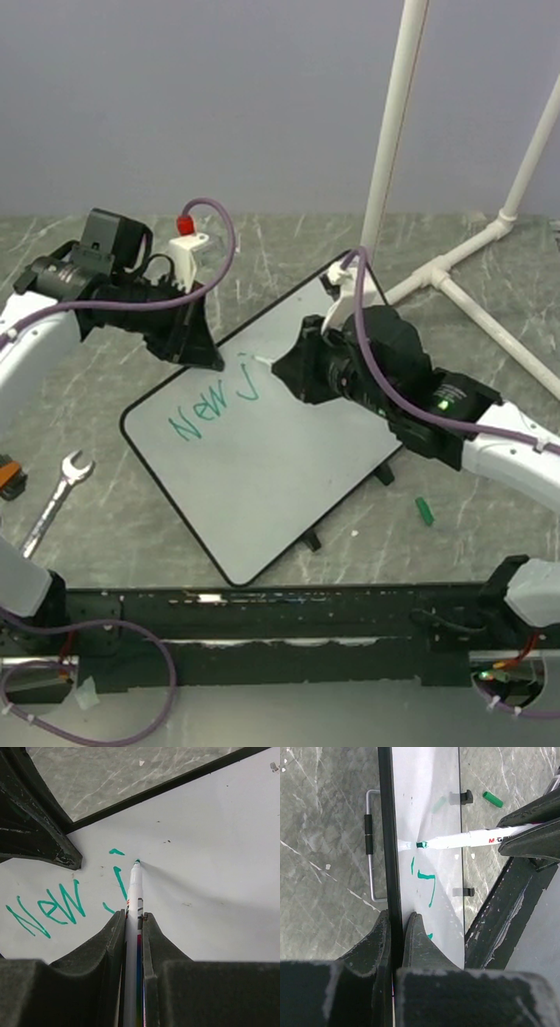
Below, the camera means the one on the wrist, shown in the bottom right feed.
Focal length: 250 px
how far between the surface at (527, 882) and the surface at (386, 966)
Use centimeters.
Roughly 49.7 centimeters.
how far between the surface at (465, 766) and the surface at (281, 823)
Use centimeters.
Roughly 30.0 centimeters.
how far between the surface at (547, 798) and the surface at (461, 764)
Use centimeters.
Roughly 31.1 centimeters.
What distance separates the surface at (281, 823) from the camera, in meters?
About 0.289 meters.
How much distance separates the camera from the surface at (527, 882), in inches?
About 20.3 inches from the camera.
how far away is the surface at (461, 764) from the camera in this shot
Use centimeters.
Close to 41.5 centimeters.
